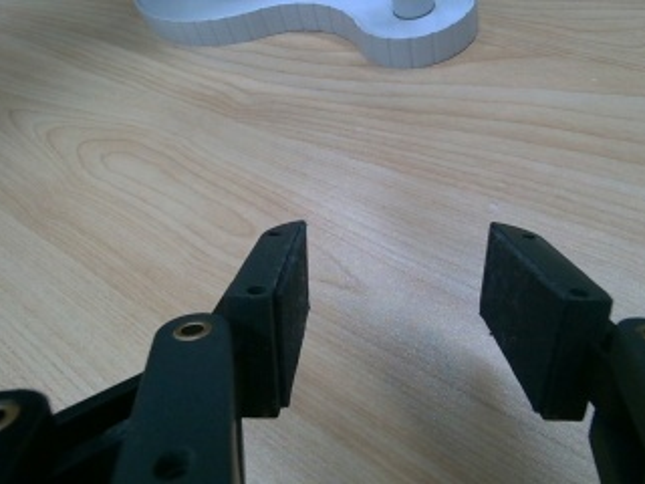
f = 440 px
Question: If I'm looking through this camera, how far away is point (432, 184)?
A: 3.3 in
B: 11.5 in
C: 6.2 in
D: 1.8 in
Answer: C

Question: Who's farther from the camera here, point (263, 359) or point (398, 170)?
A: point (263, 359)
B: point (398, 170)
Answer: B

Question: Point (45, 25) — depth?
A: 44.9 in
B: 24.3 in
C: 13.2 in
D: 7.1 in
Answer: C

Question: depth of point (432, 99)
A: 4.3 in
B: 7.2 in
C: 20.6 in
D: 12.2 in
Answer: B

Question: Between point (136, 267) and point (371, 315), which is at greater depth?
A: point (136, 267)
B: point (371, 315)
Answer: A

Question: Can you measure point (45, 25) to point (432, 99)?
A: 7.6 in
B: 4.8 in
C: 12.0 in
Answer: C

